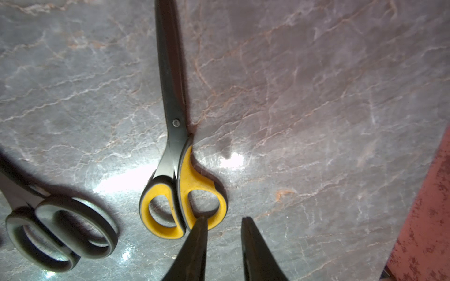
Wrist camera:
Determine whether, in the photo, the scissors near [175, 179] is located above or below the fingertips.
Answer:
above
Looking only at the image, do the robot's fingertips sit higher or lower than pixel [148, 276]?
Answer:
higher
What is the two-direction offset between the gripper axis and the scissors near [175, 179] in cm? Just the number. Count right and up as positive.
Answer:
-3.6, 1.0
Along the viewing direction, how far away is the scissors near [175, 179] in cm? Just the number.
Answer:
11.8
